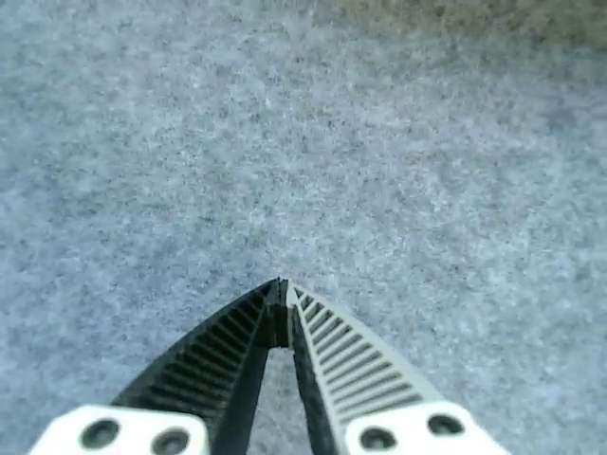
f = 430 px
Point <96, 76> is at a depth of fourteen centimetres.
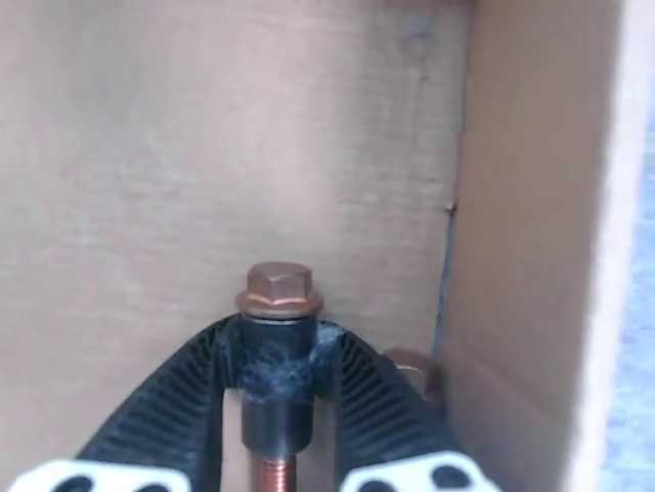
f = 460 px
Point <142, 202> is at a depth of fourteen centimetres.
